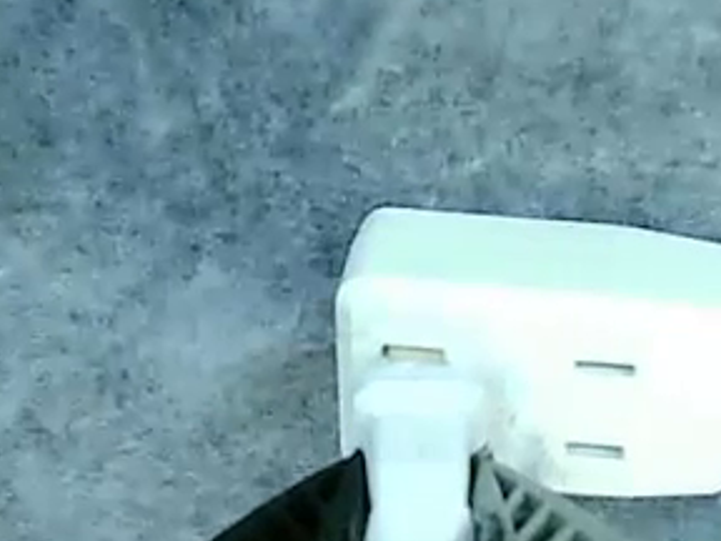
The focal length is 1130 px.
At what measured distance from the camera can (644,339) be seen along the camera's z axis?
14.3cm

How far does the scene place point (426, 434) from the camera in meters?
0.132

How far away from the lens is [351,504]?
0.406 feet

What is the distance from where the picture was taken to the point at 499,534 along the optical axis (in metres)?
0.114
